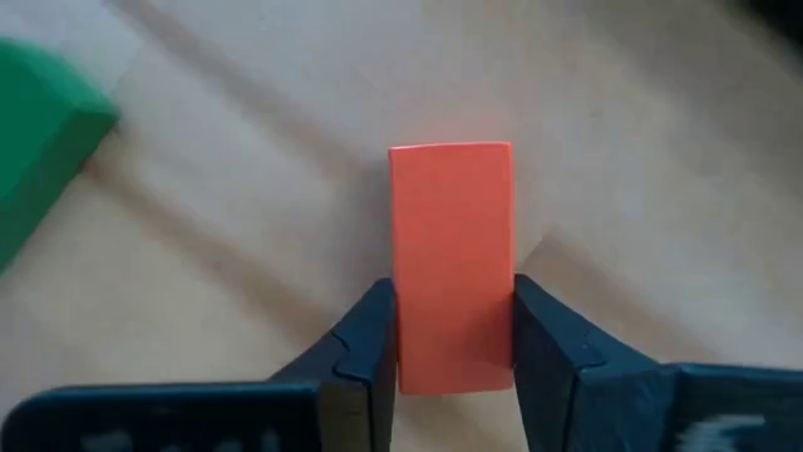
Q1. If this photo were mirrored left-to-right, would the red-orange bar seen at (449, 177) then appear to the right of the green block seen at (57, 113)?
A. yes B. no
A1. B. no

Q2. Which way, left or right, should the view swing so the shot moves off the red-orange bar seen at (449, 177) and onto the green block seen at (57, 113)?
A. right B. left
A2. B. left

